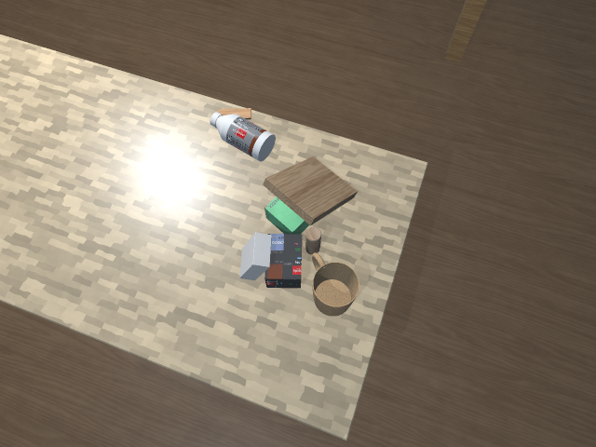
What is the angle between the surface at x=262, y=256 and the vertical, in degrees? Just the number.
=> 68
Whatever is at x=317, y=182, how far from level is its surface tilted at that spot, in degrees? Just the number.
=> 30
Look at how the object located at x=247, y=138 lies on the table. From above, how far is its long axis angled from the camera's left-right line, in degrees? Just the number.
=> 33
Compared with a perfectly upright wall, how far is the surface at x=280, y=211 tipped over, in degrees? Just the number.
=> 90
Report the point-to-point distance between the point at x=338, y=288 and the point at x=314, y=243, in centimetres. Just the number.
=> 9.7
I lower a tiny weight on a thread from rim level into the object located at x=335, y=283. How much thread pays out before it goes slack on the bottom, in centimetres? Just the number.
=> 8.2
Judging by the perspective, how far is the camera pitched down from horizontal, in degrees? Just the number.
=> 66
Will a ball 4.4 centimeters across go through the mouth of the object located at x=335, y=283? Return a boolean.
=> True
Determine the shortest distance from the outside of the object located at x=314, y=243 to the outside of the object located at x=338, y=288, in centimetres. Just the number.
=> 1.6
